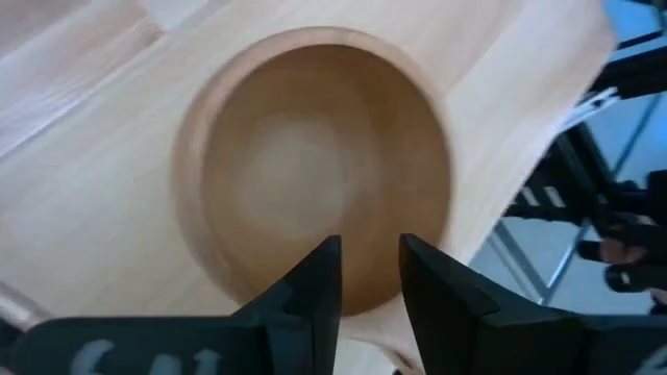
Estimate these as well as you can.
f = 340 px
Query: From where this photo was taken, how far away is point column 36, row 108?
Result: about 22.9 centimeters
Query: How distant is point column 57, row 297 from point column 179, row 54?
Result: about 10.2 centimeters
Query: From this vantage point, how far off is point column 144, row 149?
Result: about 13.0 centimeters
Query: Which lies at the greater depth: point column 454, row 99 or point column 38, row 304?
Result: point column 454, row 99
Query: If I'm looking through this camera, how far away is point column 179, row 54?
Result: about 13.6 centimeters
